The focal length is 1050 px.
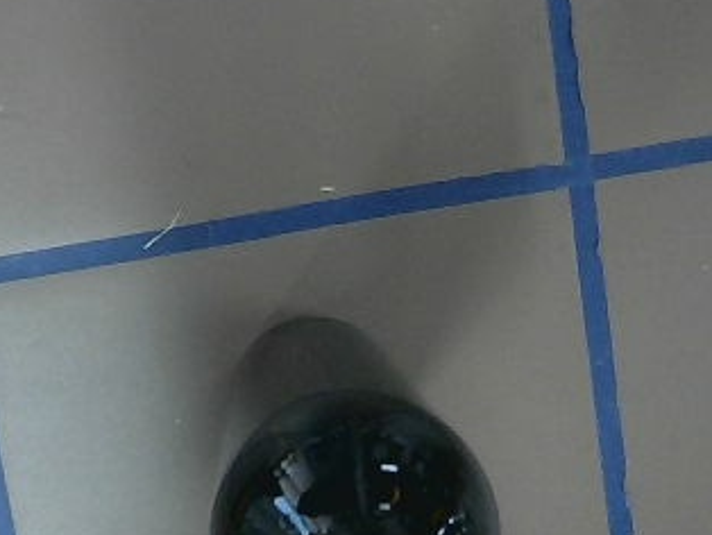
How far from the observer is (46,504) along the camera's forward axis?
39.8cm

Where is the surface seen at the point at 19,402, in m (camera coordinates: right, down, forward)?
(-0.129, 0.052, 0.393)

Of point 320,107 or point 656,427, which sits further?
point 656,427

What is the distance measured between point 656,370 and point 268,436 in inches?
8.33

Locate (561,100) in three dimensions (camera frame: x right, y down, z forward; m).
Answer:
(0.077, -0.063, 0.402)

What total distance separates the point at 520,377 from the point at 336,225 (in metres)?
0.09

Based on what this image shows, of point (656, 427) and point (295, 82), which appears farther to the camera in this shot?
point (656, 427)

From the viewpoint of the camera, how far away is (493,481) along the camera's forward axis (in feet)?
1.36

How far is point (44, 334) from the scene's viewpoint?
391 mm

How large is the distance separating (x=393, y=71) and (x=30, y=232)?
148 mm

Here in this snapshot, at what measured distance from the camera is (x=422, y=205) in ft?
1.31

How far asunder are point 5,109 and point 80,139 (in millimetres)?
29

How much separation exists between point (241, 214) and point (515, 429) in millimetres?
136

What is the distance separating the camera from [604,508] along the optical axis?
1.381 ft

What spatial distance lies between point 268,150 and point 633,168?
0.456ft

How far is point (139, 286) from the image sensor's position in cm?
39.3

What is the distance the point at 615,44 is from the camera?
0.40 meters

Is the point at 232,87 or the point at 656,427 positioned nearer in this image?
the point at 232,87

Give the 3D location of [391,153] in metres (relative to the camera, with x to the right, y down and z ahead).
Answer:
(0.013, -0.043, 0.397)

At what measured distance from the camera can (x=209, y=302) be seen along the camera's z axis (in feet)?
1.30

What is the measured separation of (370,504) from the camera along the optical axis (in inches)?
9.24
